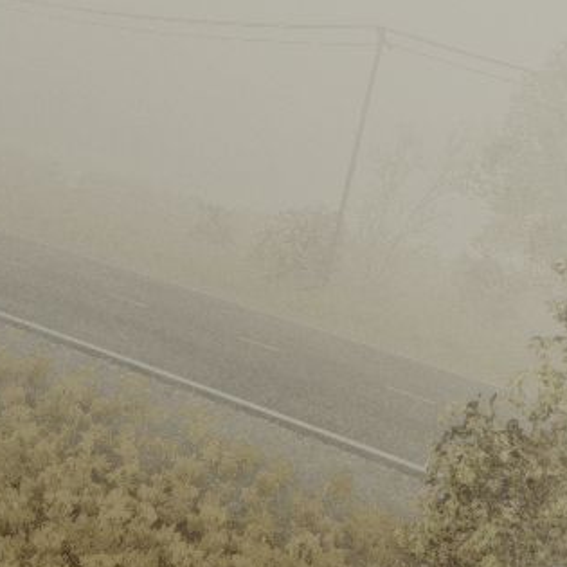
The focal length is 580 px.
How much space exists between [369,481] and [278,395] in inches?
147

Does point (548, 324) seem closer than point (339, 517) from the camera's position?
No

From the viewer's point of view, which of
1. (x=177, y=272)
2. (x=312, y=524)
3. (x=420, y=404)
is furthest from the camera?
(x=177, y=272)

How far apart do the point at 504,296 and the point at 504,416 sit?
11.8 meters

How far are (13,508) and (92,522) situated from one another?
150 centimetres

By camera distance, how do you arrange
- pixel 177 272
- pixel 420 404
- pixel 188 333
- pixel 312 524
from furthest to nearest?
pixel 177 272 > pixel 188 333 > pixel 420 404 > pixel 312 524

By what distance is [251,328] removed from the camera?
64.5ft

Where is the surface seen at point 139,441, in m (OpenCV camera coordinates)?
(-2.88, 3.26, 12.38)

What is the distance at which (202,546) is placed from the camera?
31.8ft

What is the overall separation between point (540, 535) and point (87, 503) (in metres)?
7.44

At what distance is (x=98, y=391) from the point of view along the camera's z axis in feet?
46.7

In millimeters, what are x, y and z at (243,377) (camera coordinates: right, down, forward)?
(-982, 2530, 15860)

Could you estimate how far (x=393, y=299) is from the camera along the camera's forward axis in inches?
1068

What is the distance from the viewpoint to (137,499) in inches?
428

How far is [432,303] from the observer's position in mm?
28800

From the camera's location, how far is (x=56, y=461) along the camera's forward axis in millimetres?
11538

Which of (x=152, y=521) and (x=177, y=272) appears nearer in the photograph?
(x=152, y=521)

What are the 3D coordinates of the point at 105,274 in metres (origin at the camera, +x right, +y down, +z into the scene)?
(-6.60, -0.35, 22.83)

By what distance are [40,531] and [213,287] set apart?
611 inches

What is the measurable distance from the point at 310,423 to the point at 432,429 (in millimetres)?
3261

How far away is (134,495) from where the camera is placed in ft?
35.9

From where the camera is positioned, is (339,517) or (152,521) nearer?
(152,521)
